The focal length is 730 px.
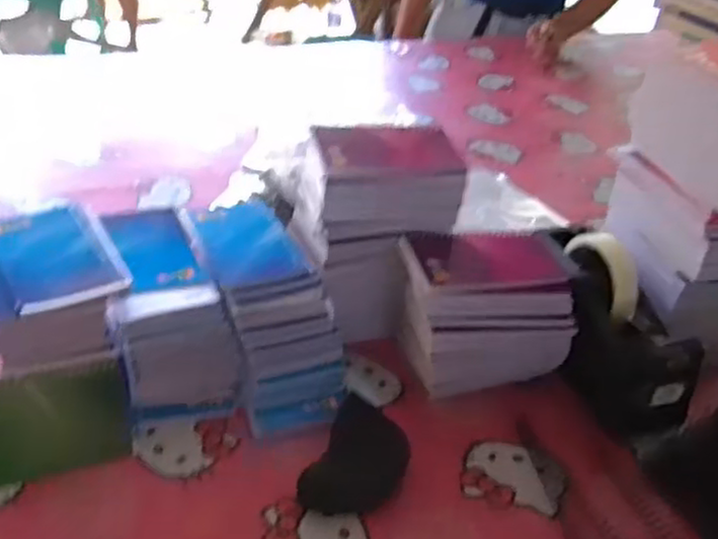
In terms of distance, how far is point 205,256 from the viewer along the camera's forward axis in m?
0.664

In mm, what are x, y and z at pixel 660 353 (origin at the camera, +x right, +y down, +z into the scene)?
(249, 69, 608)

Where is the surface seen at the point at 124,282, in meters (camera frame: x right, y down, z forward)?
(-0.182, 0.010, 0.563)

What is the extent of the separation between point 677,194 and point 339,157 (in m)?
0.301

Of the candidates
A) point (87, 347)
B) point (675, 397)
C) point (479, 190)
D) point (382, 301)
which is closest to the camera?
point (87, 347)

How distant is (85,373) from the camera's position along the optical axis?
55.9 cm

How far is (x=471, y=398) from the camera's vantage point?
649 mm

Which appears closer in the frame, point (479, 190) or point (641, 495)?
point (641, 495)

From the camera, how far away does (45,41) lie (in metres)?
2.430

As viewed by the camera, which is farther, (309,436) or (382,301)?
(382,301)

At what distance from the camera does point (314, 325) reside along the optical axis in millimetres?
635

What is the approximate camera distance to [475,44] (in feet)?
5.081

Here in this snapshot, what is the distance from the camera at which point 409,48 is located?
4.811ft

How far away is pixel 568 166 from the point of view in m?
1.107

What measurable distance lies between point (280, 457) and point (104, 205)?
433 millimetres

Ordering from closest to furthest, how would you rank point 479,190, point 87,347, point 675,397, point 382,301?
point 87,347
point 675,397
point 382,301
point 479,190

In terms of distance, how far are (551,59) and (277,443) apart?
1.111 meters

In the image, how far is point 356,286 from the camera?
0.697m

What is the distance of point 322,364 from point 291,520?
144 millimetres

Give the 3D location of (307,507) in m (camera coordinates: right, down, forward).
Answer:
(-0.039, 0.178, 0.546)

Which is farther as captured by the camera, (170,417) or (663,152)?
(663,152)

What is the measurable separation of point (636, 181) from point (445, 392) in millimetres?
274

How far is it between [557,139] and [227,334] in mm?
740
